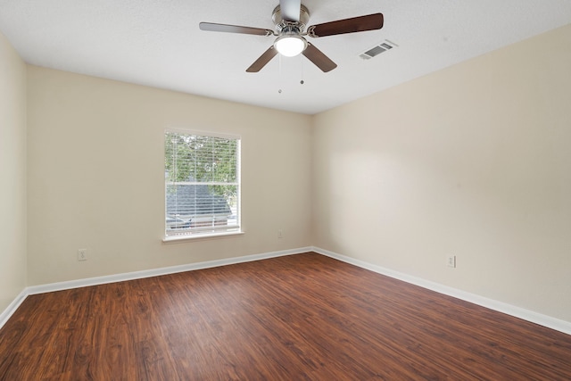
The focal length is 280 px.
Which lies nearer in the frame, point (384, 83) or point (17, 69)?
point (17, 69)

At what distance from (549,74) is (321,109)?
298 cm

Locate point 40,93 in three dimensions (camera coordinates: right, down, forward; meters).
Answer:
(-2.75, -1.09, 3.17)

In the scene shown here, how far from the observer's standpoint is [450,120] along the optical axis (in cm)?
316

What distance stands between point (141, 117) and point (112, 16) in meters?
1.64

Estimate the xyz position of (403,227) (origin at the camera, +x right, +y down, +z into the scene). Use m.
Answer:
(1.54, 0.49, 3.68)

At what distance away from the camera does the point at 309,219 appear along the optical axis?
527 cm

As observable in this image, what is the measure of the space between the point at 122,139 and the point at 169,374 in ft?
9.52

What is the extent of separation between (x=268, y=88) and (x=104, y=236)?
2.85m

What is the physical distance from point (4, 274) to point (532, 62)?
201 inches

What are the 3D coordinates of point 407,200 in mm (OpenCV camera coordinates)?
(1571, 127, 3633)

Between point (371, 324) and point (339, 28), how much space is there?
239cm

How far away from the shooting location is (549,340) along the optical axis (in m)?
2.22

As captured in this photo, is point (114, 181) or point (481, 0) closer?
point (481, 0)

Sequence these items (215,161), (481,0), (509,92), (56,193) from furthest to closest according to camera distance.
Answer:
(215,161)
(56,193)
(509,92)
(481,0)

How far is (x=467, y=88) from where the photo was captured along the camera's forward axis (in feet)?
9.82

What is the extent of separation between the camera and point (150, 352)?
2.06 m

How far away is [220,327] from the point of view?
7.94 feet

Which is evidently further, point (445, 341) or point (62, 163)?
point (62, 163)

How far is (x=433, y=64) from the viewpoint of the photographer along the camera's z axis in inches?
122

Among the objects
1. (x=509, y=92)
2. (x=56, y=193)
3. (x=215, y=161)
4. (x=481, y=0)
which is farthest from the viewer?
(x=215, y=161)

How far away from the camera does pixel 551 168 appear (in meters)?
2.45

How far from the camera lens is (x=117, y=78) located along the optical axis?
347cm
